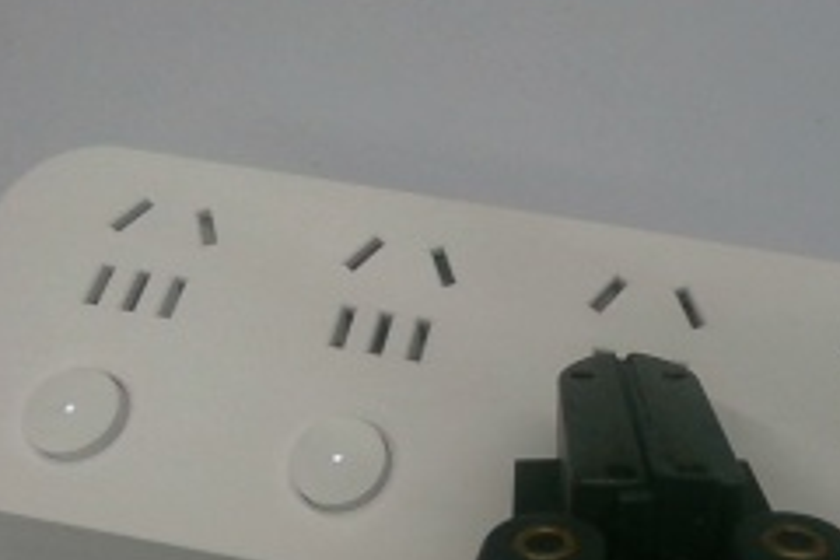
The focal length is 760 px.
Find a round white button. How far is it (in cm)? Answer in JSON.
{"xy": [78, 404], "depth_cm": 11.5}
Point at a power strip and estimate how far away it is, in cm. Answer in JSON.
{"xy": [236, 358], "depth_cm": 12.0}
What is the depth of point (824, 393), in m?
0.120
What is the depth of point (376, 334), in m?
0.123
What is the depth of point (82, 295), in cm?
12.4
